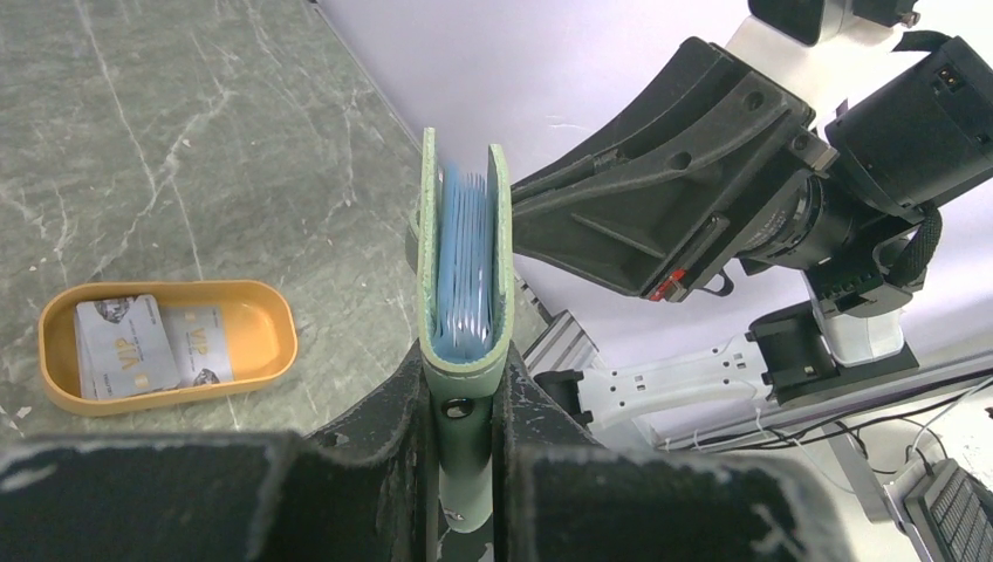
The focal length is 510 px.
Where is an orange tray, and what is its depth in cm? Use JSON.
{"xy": [260, 330], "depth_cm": 51.5}
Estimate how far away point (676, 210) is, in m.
0.21
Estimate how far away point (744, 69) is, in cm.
19.8
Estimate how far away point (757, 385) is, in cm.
50.0
